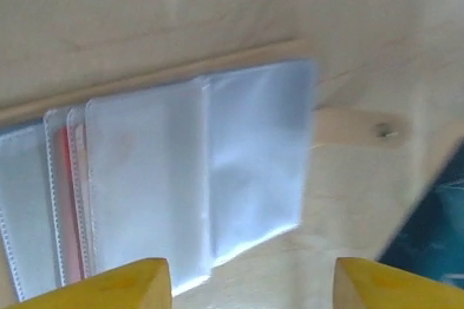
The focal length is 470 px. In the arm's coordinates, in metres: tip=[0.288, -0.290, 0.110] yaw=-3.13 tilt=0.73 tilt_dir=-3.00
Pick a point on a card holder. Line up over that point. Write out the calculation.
Card holder: at (144, 135)
Going straight down, the gripper lands at: (71, 143)
Offset right in the picture ≈ 0.027 m
Offset up in the picture ≈ -0.004 m
Picture right, in the arm's axes = (cos(yaw), sin(yaw)) = (cos(-3.13), sin(-3.13)) = (-1.000, -0.012)
Picture up, in the arm's axes = (-sin(yaw), cos(yaw)) = (0.012, -1.000)
Move = offset right × picture right + offset up × picture up = 0.027 × (-1.000, -0.012) + (-0.004) × (0.012, -1.000) = (-0.027, 0.004) m
Target = tip + move = (0.288, -0.290) + (-0.027, 0.004) = (0.261, -0.286) m
Distance to move = √((-0.027)² + 0.004²) = 0.027 m
Lined up before the move (within 0.02 m)? 0.027 ≥ 0.02, so no
